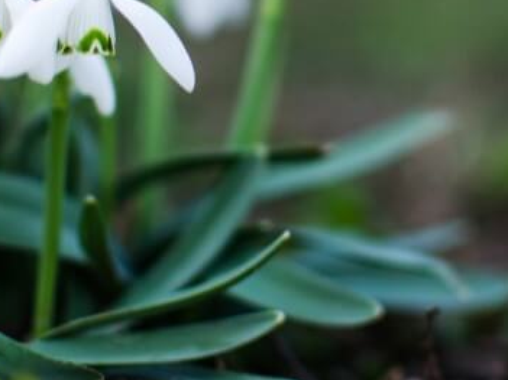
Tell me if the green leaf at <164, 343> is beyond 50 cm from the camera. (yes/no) no
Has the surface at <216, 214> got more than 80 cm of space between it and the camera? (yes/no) no
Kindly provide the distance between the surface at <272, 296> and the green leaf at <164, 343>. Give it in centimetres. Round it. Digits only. 4
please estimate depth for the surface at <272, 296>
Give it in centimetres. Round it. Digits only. 41
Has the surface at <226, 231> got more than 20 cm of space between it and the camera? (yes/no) yes
